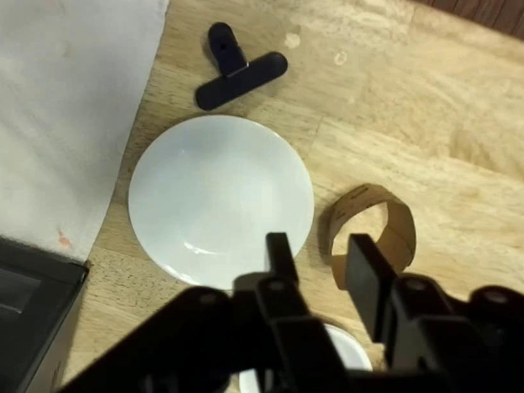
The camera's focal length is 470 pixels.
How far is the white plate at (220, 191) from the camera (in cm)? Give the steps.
Actual span: about 17.0 cm
Opposite edges: (138, 240), (299, 156)
Span in pixels = sqrt((299 - 138)^2 + (240 - 156)^2) = 182 px
Distance = focal length * actual span / span in pixels = 470 * 17.0 / 182 = 43.9 cm
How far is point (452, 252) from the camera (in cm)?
46.9
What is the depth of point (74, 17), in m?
0.40
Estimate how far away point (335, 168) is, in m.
0.44
